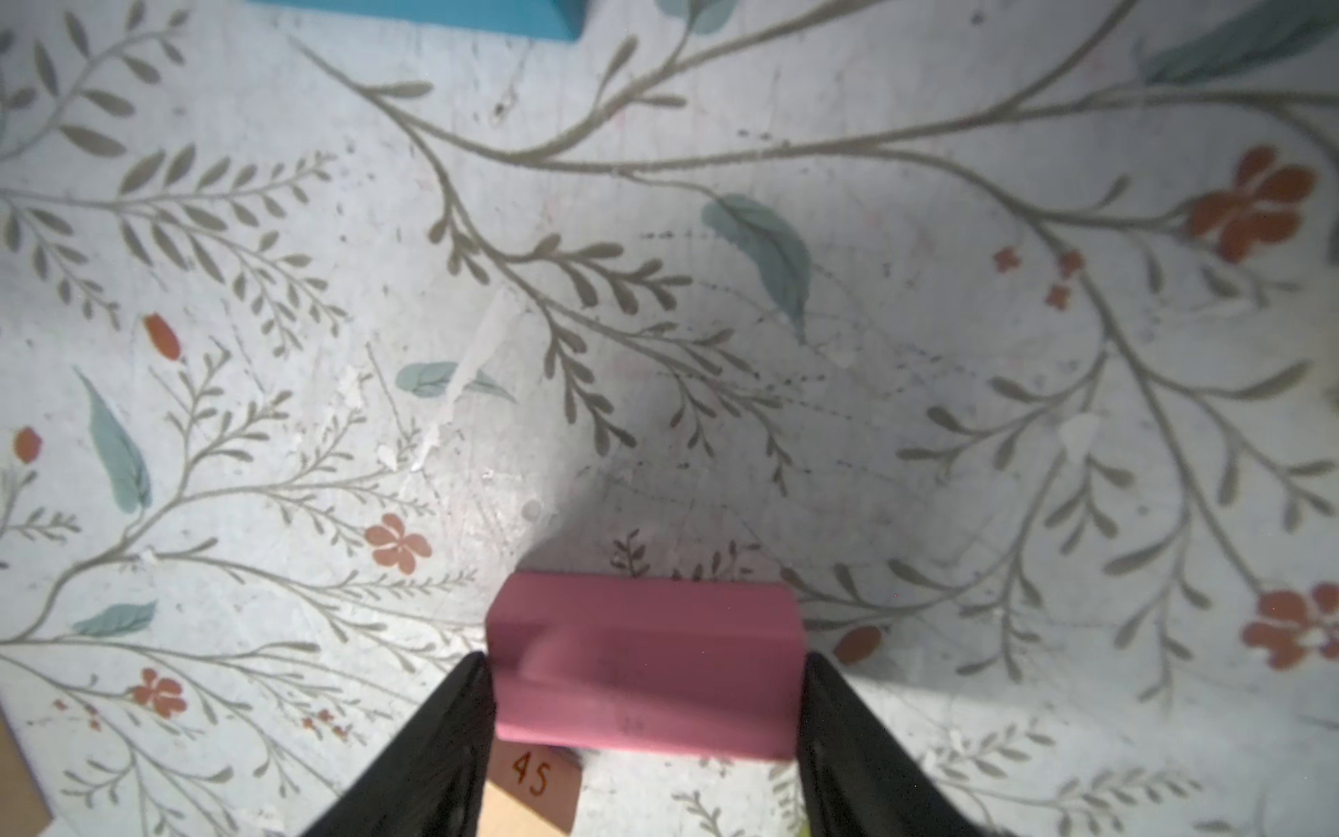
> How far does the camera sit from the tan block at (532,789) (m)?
0.106 meters or so.
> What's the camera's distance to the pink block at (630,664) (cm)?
Somewhere near 8.6 centimeters.
